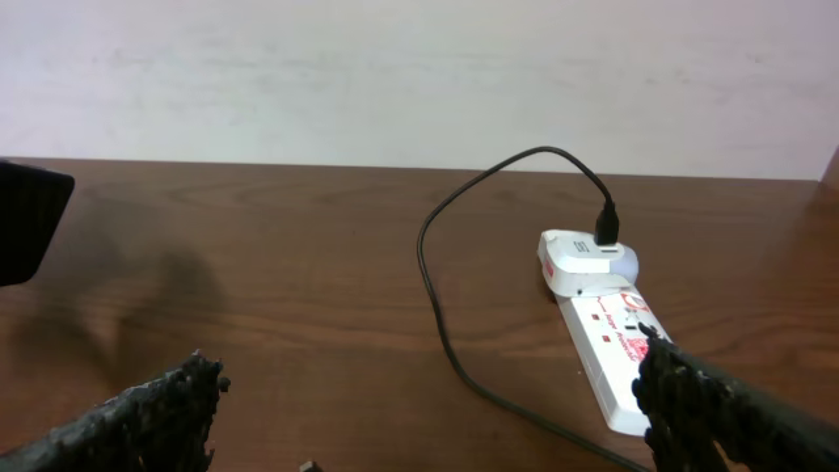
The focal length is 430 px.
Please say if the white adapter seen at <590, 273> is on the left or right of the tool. right
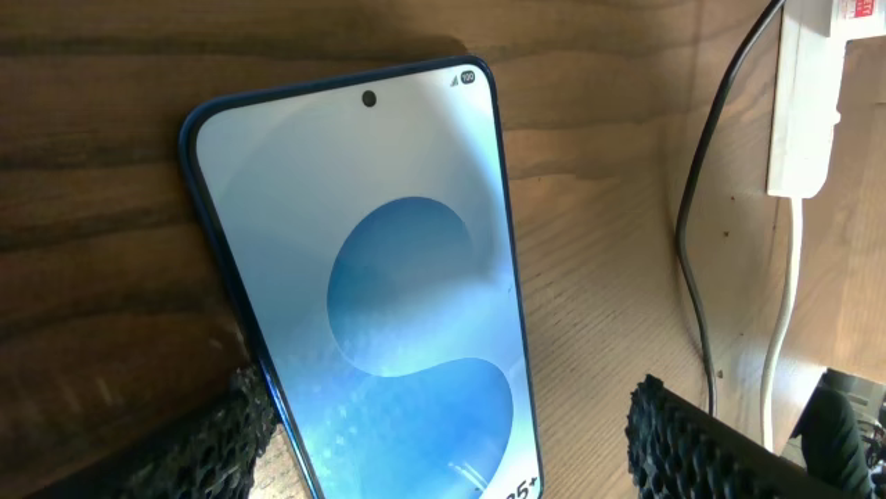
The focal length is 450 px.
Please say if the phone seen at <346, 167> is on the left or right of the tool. left
